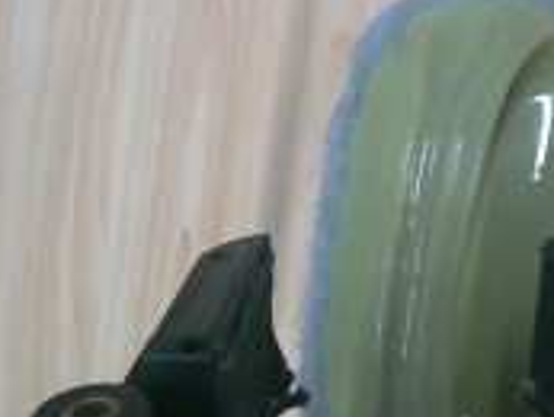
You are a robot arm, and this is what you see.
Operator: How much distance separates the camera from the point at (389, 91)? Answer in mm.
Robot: 154
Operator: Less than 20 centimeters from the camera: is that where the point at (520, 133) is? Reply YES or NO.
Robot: YES.
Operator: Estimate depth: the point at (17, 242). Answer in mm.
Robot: 341
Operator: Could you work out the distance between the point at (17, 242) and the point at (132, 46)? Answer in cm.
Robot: 11.1
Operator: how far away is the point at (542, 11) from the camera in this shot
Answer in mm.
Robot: 151
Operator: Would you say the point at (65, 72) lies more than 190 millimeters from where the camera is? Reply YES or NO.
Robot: YES.
